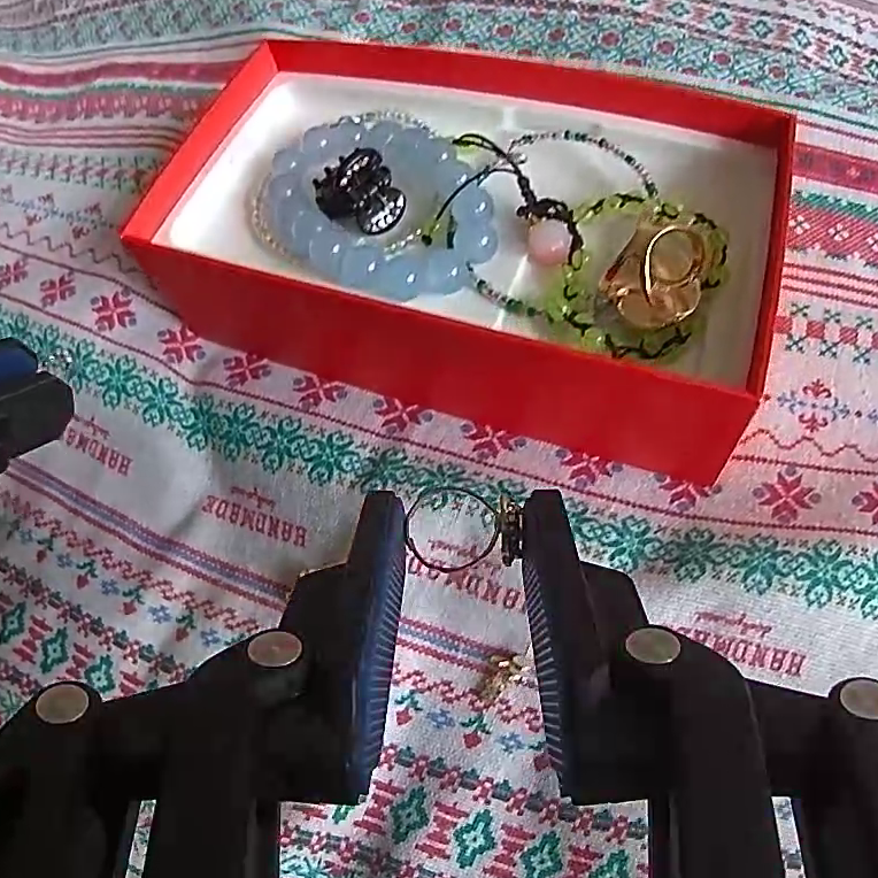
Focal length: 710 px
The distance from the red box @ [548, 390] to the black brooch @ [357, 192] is 0.078 m.
